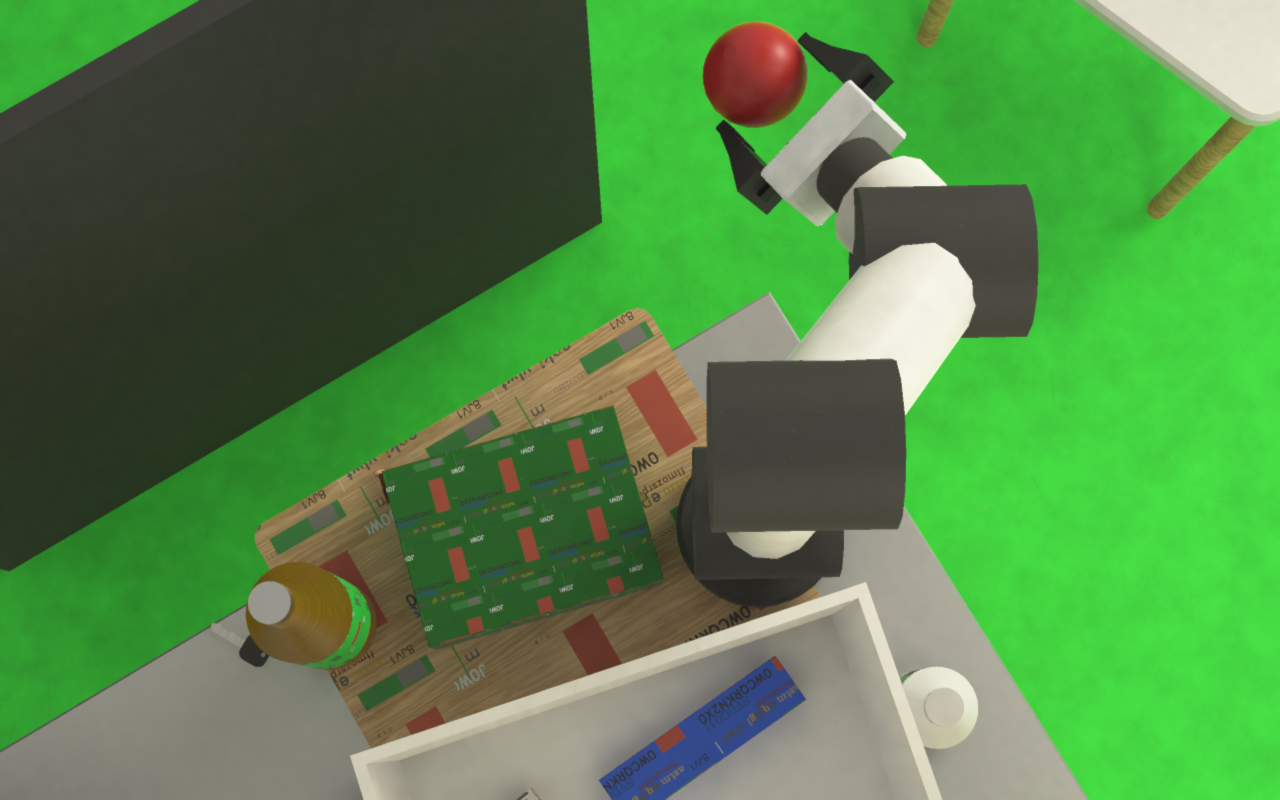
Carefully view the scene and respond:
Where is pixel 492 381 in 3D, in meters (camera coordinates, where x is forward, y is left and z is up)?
(2.711, 0.192, 0.024)

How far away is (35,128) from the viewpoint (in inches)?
59.15

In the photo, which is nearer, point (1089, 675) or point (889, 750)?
point (889, 750)

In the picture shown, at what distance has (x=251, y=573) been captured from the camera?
2.67 m

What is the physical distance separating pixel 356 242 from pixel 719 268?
0.67 meters

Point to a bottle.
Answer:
(310, 617)

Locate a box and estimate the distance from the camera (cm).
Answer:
[706,736], 170.7 cm

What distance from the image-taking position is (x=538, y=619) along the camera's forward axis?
1748 mm

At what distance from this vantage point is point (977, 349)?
2.72m

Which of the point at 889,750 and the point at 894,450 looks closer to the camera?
the point at 894,450

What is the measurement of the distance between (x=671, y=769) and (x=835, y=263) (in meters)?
1.16

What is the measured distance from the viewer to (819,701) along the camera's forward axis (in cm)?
174.7

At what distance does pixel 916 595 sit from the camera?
1764 mm

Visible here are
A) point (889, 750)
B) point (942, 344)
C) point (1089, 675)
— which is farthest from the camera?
point (1089, 675)

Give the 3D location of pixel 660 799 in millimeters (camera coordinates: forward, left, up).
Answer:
(1699, -17, -325)

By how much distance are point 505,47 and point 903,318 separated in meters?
0.71

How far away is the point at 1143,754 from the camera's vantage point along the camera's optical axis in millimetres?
2636

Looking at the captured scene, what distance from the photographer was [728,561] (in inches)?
63.81

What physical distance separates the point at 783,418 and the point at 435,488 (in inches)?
21.58
